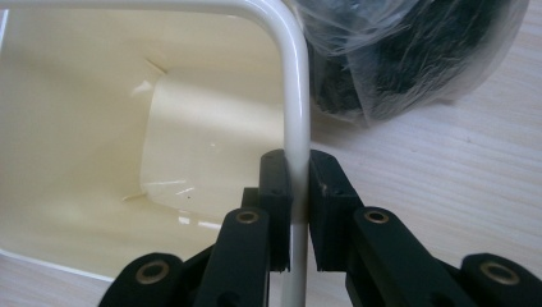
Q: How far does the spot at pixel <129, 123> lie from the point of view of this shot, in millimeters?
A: Its depth is about 257 mm.
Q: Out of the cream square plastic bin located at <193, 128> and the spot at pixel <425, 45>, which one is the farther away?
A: I think the cream square plastic bin located at <193, 128>.
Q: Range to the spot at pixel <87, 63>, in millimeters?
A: It's 205 mm away.
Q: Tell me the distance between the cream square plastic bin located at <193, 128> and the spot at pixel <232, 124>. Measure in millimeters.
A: 39 mm or so.
